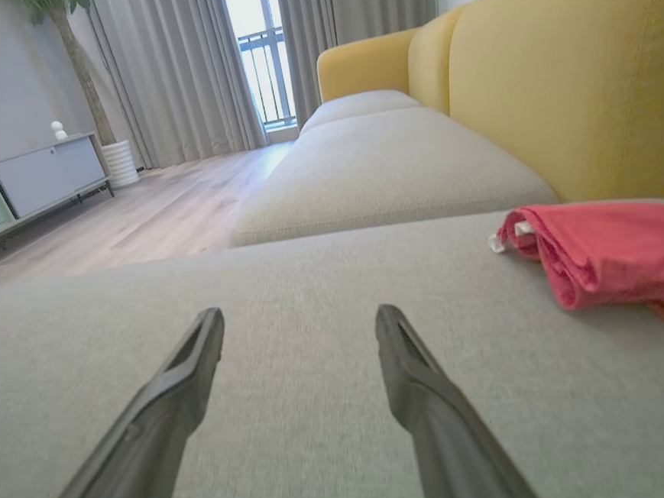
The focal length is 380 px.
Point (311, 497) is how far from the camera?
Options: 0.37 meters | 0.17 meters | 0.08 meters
0.17 meters
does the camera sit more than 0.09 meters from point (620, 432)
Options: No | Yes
Yes
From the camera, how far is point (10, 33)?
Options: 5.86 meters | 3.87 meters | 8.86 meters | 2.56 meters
2.56 meters
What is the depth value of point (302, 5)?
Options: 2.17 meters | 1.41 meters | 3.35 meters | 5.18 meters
3.35 meters
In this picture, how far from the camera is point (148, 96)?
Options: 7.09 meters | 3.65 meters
3.65 meters
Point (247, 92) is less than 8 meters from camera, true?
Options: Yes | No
Yes
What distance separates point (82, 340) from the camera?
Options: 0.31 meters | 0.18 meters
0.31 meters
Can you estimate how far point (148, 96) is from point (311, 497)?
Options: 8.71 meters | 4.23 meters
4.23 meters
